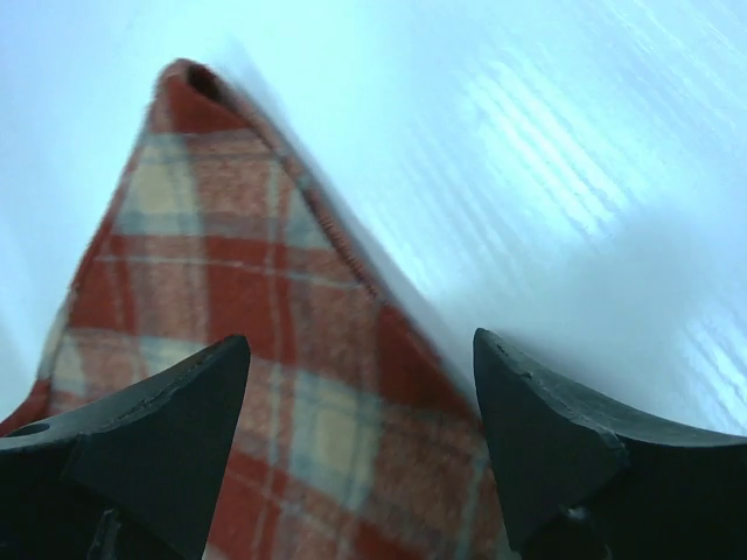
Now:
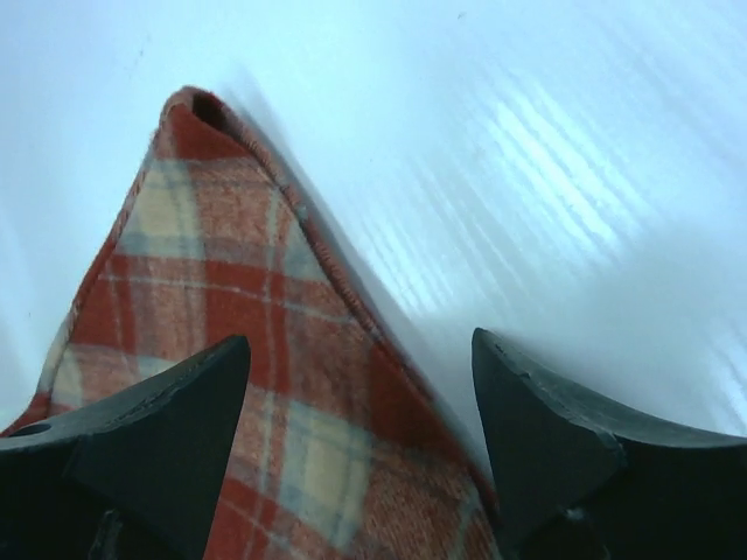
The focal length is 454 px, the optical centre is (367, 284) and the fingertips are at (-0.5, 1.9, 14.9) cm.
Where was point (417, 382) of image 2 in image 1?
[424, 344]
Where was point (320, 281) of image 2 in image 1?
[324, 249]
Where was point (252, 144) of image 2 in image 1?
[249, 116]
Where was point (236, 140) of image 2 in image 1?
[232, 112]
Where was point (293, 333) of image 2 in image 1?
[298, 303]
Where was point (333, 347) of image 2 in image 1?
[339, 313]
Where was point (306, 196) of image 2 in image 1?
[306, 167]
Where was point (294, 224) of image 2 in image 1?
[296, 194]
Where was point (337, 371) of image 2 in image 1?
[344, 337]
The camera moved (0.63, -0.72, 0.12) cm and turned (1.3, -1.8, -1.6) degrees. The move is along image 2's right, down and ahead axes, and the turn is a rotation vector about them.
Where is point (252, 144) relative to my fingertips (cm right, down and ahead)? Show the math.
Match in image 1: (249, 116)
Lens distortion: small
With the camera's turn undone = (249, 116) rotated by (-1.3, 1.8, 1.6) degrees = (270, 126)
Shift in x = 270 − 252 = 18 px
Pixels from centre = 270 − 367 = -97 px
Depth = (focal length × move right − pixels from centre × move ahead) ÷ shift = (454 × 0.63 − (-97) × 0.12) ÷ 18 = (286.02 − (-11.64)) ÷ 18 = 297.66 ÷ 18 = 16.5 cm
Right of the camera = (x − centre x) × depth ÷ focal length = (252 − 367) × 16.5 ÷ 454 = -4.2 cm
Down from the camera = (y − centre y) × depth ÷ focal length = (144 − 284) × 16.5 ÷ 454 = -5.1 cm
Offset = (right, down, depth) − fingertips = (-4.2, -5.1, 16.5) − (-0.5, 1.9, 14.9) = (-3.7, -7.0, 1.6) cm
Between the fingers? no
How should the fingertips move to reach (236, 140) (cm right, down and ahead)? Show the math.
Match in image 1: (232, 112)
Lens distortion: small
With the camera's turn undone = (232, 112) rotated by (-1.3, 1.8, 1.6) degrees = (253, 122)
Shift in y = 122 − 140 = -18 px
Pixels from centre = 122 − 284 = -162 px
Depth = (focal length × move down − pixels from centre × move ahead) ÷ shift = (454 × (-0.72) − (-162) × 0.12) ÷ (-18) = (-326.88 − (-19.44)) ÷ (-18) = -307.44 ÷ (-18) = 17.1 cm
Right of the camera = (x − centre x) × depth ÷ focal length = (236 − 367) × 17.1 ÷ 454 = -4.9 cm
Down from the camera = (y − centre y) × depth ÷ focal length = (140 − 284) × 17.1 ÷ 454 = -5.4 cm
Offset = (right, down, depth) − fingertips = (-4.9, -5.4, 17.1) − (-0.5, 1.9, 14.9) = (-4.4, -7.3, 2.2) cm
Between the fingers? no
